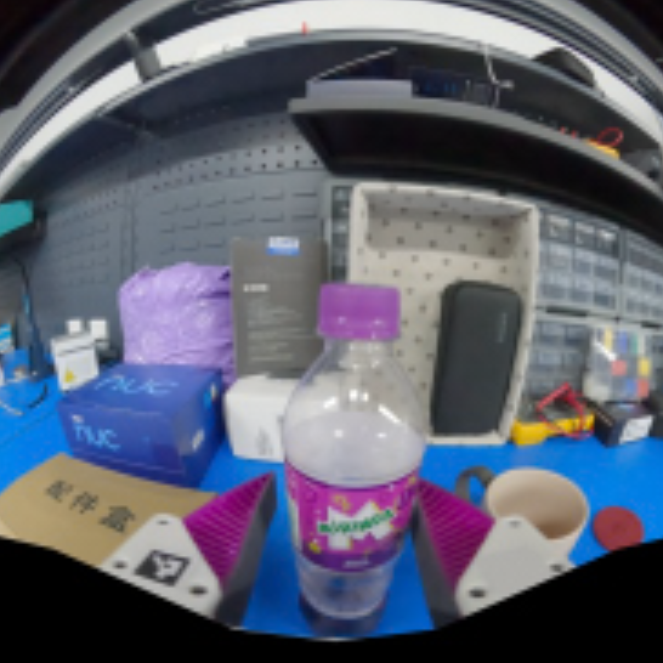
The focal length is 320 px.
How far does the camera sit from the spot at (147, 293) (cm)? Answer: Depth: 43.8cm.
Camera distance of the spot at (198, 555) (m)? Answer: The depth is 0.073m.
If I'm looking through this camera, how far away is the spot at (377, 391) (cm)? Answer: Maybe 10.7cm.
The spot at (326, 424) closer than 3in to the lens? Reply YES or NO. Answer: NO
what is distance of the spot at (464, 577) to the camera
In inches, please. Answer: Looks like 2.5in.
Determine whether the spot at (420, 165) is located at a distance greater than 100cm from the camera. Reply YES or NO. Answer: NO
